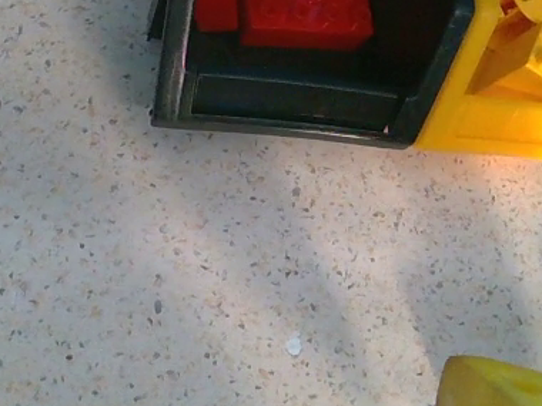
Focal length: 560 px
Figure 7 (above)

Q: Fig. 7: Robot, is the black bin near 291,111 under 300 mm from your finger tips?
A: yes
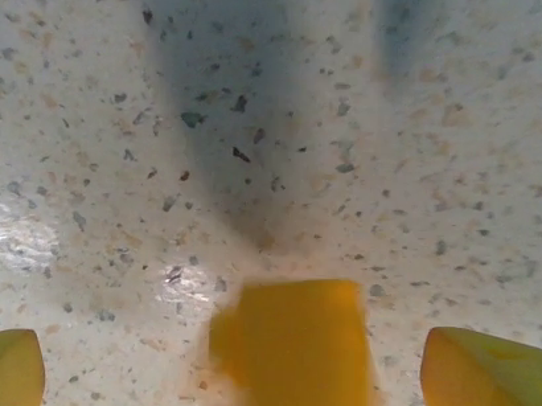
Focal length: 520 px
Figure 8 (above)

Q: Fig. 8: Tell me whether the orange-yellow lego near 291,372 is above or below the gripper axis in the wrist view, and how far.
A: 15 mm down
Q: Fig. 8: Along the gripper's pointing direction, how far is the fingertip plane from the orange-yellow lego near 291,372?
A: 10 mm
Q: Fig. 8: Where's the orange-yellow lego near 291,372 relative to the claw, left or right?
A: right
